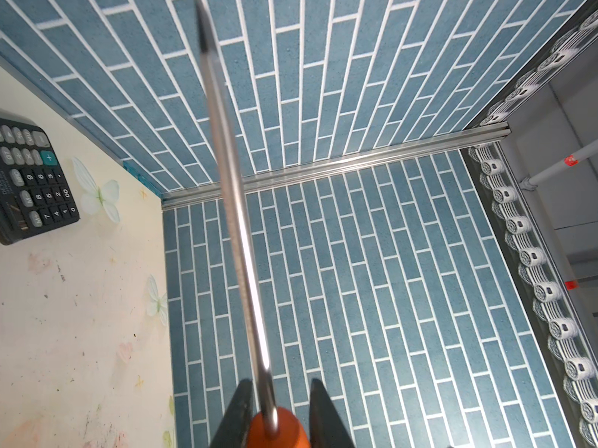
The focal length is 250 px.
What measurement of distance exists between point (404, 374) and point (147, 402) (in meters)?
0.54

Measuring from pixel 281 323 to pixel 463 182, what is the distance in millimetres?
596

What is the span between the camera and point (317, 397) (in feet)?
0.26

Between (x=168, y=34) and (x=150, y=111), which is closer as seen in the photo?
(x=168, y=34)

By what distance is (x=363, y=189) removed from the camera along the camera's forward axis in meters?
0.71

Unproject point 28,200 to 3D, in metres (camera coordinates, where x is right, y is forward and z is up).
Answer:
(-0.304, 0.260, 0.026)

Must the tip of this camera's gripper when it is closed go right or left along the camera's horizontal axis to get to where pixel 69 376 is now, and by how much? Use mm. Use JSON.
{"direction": "left", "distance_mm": 285}

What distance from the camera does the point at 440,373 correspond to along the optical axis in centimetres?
58.0

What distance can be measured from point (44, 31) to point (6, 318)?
12.60 inches

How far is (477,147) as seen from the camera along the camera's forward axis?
0.75 m

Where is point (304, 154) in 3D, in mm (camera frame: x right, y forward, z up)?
(8, 671, 166)

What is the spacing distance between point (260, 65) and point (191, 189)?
1.293 ft

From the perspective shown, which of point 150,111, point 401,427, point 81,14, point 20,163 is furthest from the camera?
point 401,427

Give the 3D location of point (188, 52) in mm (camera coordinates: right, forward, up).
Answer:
(-161, 368, 229)

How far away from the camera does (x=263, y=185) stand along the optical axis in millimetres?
707

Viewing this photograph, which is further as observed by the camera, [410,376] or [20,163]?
[410,376]

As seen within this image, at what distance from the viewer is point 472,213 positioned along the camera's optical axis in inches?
27.36

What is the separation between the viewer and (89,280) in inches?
13.78

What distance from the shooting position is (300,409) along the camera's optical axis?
1.825 feet

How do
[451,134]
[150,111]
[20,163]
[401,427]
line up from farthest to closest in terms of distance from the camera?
1. [451,134]
2. [401,427]
3. [150,111]
4. [20,163]

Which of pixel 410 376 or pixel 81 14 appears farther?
pixel 410 376

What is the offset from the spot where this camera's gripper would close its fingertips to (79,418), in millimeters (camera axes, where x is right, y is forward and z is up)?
(-275, 193, -174)

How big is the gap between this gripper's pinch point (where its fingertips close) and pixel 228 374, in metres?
0.59

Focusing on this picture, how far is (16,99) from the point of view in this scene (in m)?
0.30

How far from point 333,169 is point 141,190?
0.49 meters

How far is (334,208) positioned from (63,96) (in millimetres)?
582

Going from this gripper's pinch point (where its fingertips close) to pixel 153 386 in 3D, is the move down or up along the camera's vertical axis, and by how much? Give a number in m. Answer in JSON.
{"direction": "down", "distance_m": 0.238}
